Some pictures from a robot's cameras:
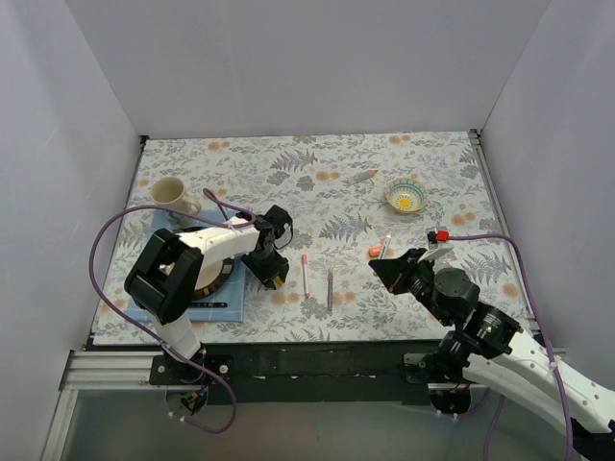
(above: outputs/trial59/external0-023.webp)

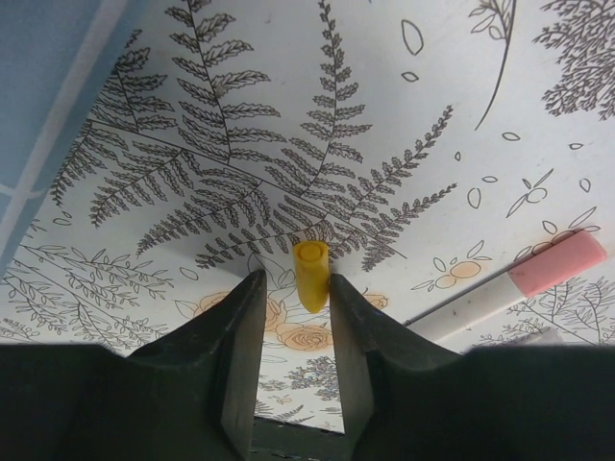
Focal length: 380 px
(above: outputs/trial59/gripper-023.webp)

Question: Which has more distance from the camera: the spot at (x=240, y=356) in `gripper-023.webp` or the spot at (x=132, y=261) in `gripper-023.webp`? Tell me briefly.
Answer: The spot at (x=132, y=261) in `gripper-023.webp` is further.

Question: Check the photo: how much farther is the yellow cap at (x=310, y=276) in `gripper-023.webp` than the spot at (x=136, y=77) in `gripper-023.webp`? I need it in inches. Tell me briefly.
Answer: That's about 2.0 inches.

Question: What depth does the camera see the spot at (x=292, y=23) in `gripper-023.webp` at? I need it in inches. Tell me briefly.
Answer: About 3.2 inches.

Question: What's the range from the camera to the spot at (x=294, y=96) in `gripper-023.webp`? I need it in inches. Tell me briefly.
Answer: About 3.7 inches from the camera.

